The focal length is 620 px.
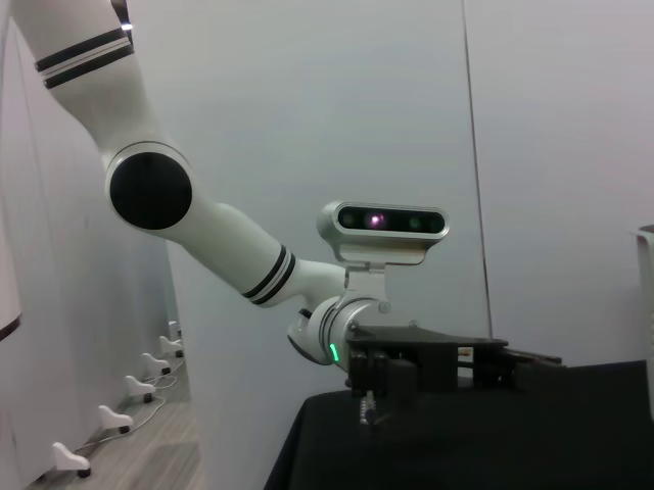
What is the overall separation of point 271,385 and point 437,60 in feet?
1.50

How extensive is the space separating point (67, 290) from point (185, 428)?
605 mm

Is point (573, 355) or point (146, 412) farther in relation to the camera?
point (146, 412)

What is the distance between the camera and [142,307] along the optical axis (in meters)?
2.67

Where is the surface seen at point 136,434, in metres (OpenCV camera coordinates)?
(-0.662, 0.631, 2.091)

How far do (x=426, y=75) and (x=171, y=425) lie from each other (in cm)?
175.6

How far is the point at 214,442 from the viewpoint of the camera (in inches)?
32.48

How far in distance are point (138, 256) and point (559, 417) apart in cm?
223.8

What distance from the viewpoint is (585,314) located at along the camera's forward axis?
77.9 cm

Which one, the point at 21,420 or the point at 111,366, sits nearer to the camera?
the point at 21,420

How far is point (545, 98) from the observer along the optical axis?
743mm

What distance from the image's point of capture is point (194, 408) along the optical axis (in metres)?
0.82

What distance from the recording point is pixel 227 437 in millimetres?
823

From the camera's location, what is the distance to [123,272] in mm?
2507

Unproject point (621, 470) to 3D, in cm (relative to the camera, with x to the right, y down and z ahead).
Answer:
(28.2, 22.0, 61.2)

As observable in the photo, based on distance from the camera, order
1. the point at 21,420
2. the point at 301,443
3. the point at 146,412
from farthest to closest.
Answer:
the point at 146,412, the point at 21,420, the point at 301,443

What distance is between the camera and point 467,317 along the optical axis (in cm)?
78.9

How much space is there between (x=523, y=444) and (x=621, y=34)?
0.48 meters

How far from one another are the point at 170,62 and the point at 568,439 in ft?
2.09

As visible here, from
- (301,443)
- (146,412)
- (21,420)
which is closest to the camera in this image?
(301,443)

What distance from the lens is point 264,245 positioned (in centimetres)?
48.8

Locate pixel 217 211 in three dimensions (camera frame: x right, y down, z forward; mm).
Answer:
(-89, -26, 469)
